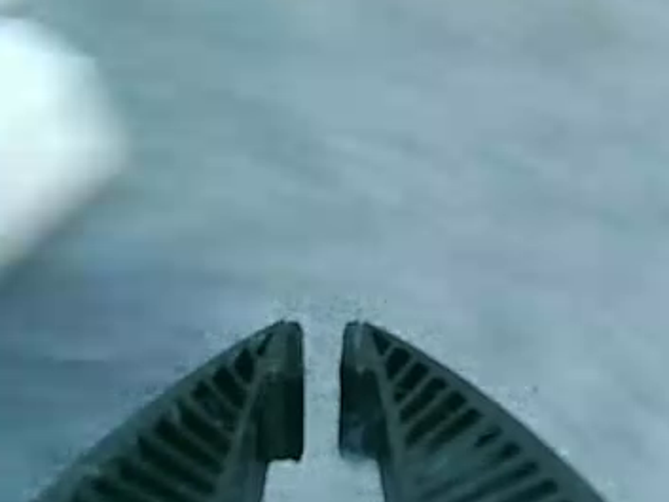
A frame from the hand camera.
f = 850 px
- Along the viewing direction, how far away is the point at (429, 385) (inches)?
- About 4.3 in
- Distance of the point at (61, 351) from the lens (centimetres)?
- About 14.1 cm
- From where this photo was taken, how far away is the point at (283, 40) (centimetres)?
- About 15.5 cm
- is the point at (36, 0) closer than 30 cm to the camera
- Yes
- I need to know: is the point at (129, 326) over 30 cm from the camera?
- No
